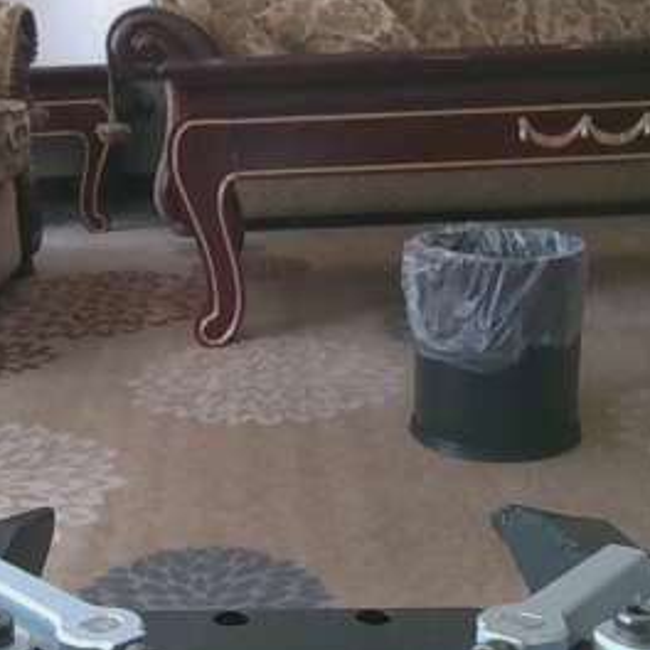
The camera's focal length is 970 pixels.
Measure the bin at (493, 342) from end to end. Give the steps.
True span ≈ 32.0 cm
Endpoints: (493, 225), (493, 459)
Span in the image = 459 - 225 = 234 px
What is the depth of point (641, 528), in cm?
104.1
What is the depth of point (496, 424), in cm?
121.8
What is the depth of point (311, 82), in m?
1.666
